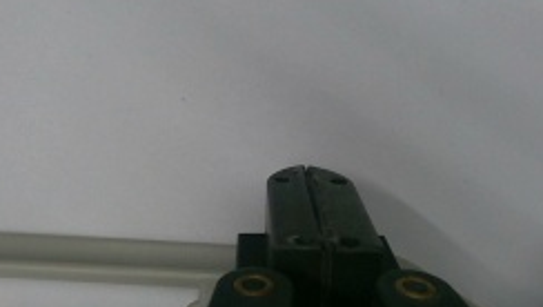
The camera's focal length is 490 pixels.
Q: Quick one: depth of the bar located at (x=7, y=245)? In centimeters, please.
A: About 11.9 cm.
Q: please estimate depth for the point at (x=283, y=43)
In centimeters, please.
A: About 13.7 cm.
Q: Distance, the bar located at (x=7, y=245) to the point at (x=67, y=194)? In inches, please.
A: About 0.8 in.
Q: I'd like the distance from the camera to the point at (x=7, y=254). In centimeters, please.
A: About 11.8 cm.
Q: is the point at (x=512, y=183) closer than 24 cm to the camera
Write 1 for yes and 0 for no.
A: 1
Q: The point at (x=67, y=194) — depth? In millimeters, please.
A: About 124 mm.
